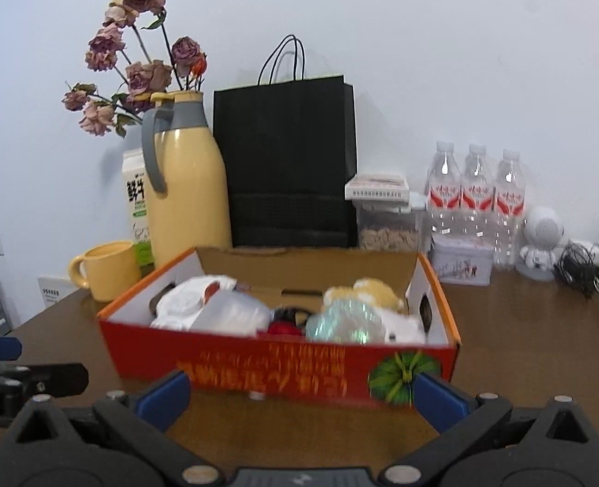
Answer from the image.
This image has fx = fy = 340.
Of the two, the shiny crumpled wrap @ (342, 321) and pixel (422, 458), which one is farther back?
the shiny crumpled wrap @ (342, 321)
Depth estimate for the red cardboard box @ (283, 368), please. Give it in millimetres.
259 millimeters
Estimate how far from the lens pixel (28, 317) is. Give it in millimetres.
1232 millimeters
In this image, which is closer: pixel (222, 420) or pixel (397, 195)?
pixel (222, 420)
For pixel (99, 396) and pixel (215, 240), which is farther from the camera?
pixel (215, 240)
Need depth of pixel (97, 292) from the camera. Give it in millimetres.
487 millimeters
